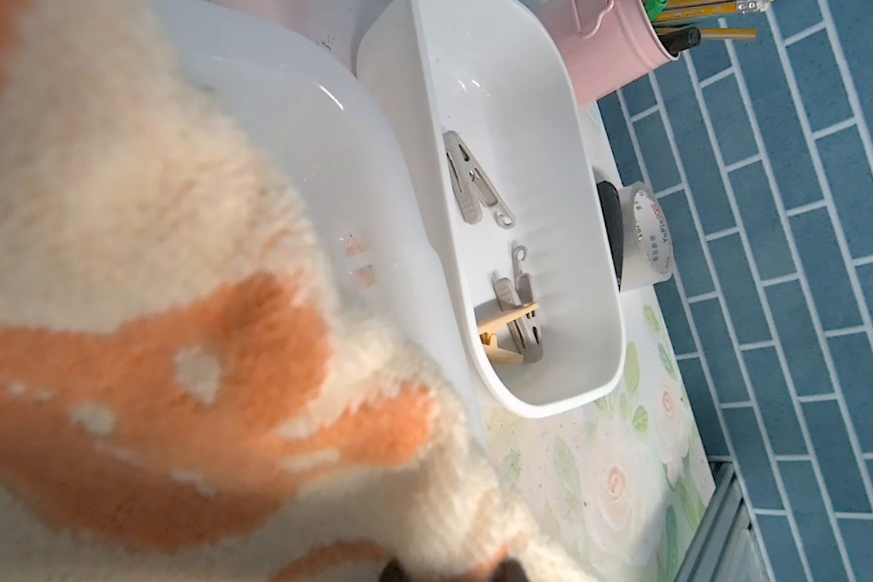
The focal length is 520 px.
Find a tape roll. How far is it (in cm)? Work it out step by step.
Pixel: (645, 229)
Edge pixels: (646, 186), (647, 285)
Span in pixels = √((647 - 646)² + (285 - 186)²) = 99 px
Real span ≈ 9.3 cm
Depth = focal length · real span / span in pixels = 520 · 9.3 / 99 = 48.8 cm
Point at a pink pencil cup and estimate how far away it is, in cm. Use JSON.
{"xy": [593, 17], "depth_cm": 38.8}
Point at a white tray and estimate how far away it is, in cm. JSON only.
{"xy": [460, 65], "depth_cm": 36.6}
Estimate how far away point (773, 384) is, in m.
0.587
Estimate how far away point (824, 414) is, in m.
0.563
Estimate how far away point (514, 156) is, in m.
0.378
